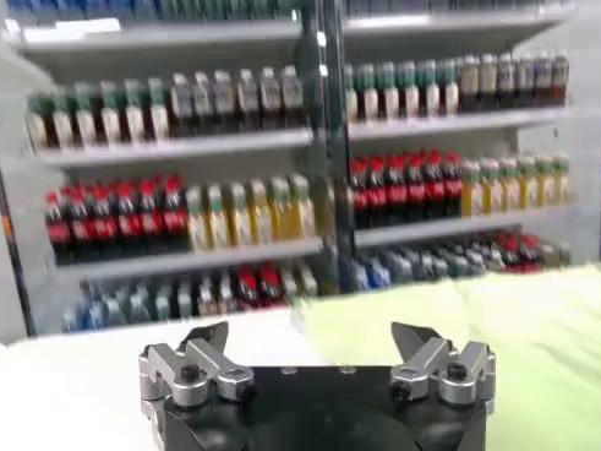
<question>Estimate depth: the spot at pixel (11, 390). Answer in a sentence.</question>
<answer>Measured from the camera, the spot at pixel (11, 390) is 39.4 centimetres away.</answer>
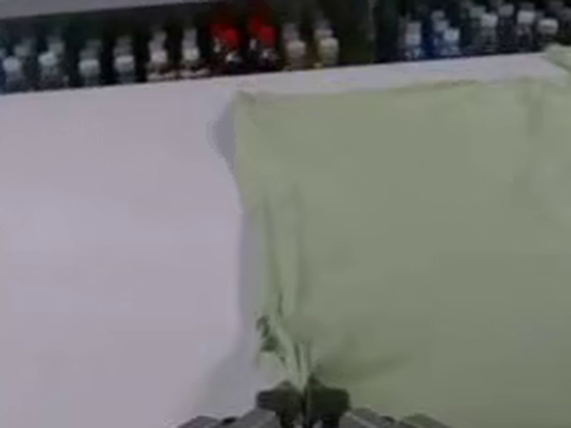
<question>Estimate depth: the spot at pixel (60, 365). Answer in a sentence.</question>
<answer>Measured from the camera, the spot at pixel (60, 365) is 35.5 centimetres away.</answer>
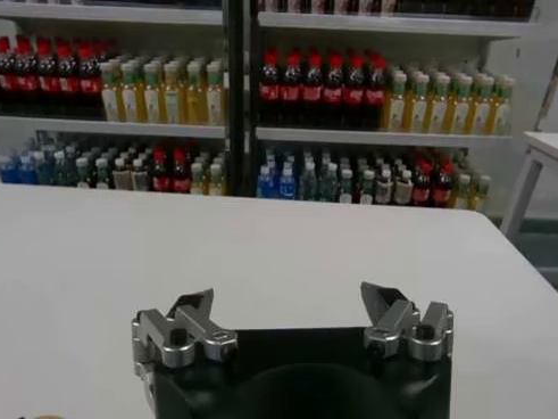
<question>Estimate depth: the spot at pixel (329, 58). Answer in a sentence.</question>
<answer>Measured from the camera, the spot at pixel (329, 58) is 127.3 centimetres away.</answer>
